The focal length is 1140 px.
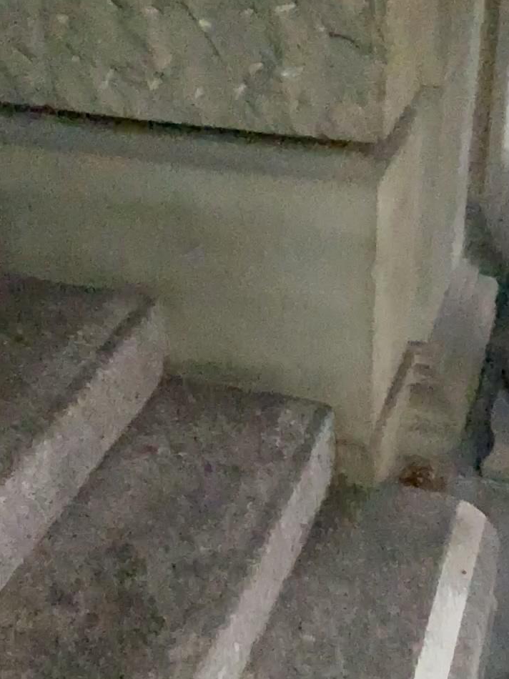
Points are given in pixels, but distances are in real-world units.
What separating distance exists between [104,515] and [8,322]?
0.38 meters

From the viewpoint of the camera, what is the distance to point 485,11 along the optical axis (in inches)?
99.5

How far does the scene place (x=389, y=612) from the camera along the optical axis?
1.69m

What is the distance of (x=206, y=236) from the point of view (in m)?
1.85

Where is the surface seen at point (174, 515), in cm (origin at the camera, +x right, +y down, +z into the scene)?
(-12, 26, 167)

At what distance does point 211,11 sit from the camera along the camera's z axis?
1654mm

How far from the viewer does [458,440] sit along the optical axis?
2320 mm

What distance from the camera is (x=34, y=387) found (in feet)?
5.56

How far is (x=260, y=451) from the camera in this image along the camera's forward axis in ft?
5.91

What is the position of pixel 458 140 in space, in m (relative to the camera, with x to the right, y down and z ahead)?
(0.41, -0.40, 2.29)

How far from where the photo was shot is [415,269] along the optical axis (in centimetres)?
213

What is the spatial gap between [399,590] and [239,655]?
288 millimetres

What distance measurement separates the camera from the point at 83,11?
1714 mm

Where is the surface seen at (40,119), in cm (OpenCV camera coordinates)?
(-35, -36, 189)
